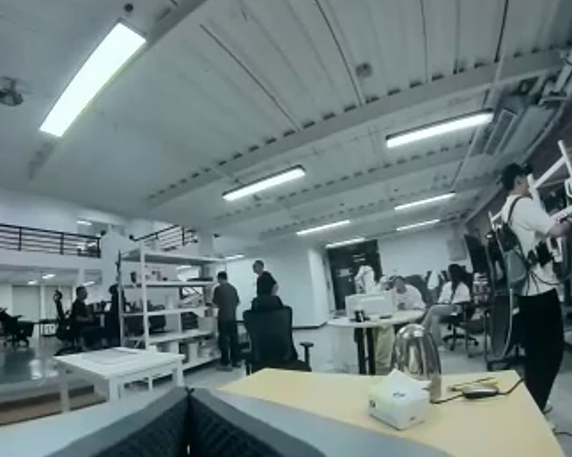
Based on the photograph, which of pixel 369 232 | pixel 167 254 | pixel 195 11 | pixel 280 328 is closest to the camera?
pixel 195 11

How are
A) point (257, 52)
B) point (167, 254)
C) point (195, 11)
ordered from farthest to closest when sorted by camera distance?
point (167, 254)
point (257, 52)
point (195, 11)

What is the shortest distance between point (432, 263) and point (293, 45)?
450.7cm

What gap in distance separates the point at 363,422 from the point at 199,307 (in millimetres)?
3661

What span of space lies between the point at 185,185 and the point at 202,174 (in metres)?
0.34

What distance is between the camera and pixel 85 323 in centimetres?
328.3

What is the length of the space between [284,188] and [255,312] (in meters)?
2.47

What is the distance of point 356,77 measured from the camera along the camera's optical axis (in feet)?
7.76

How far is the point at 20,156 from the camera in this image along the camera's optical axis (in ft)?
6.27

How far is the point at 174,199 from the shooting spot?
12.040 ft

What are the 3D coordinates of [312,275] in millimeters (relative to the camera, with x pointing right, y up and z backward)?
(503, -853, -5025)

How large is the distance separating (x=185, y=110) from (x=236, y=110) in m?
0.49

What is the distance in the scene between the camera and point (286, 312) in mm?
2671

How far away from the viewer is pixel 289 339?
2.55 metres

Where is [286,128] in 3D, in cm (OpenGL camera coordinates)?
(3.2, 109.4, -294.4)

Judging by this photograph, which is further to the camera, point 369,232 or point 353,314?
point 369,232

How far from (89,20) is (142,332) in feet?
12.20

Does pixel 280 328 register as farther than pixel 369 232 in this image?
No

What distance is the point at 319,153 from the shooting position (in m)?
3.62

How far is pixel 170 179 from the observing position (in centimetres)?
344.5

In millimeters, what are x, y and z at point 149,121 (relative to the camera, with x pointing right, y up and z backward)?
(-1236, 1068, -2244)

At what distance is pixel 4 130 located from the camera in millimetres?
1513
